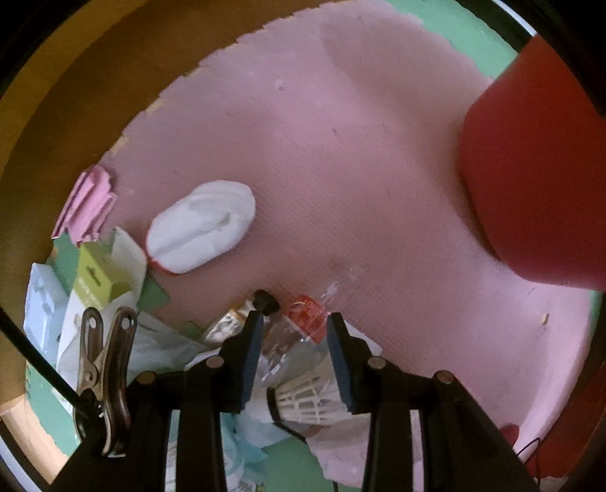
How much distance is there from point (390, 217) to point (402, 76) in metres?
0.174

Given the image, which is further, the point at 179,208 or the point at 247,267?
the point at 247,267

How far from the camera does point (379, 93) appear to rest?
17.3 cm

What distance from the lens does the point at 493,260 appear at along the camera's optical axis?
0.554 feet

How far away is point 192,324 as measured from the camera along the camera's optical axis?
164mm

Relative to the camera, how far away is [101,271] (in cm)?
11.7

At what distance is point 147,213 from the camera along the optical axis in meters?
0.167

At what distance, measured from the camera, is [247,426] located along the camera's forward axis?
0.457 ft

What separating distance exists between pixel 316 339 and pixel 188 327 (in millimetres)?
101

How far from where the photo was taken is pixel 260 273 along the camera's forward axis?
0.166 m

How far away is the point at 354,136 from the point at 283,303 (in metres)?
0.147

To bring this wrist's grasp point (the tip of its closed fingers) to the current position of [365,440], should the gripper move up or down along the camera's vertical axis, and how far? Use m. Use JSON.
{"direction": "down", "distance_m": 0.061}

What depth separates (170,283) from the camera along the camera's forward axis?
165 millimetres

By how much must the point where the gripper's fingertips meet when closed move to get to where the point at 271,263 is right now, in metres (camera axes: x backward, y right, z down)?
(-0.036, -0.016, -0.031)

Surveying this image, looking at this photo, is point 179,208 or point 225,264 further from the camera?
point 225,264

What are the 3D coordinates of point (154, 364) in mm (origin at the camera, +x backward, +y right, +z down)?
(-138, -104, 79)

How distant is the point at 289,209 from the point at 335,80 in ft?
0.471

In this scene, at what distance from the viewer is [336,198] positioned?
0.554 feet

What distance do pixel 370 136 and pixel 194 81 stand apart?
18.7 centimetres

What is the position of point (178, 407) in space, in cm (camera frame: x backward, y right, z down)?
(-6.5, -4.3, 5.5)

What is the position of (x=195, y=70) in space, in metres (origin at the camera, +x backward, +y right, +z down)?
(-0.173, -0.106, -0.205)

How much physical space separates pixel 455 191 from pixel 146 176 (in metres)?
0.283

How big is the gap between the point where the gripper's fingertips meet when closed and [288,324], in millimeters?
13

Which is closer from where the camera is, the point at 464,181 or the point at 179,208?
the point at 179,208

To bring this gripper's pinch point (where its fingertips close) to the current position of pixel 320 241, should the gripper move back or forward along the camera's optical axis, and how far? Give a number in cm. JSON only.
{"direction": "forward", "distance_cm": 3.7}
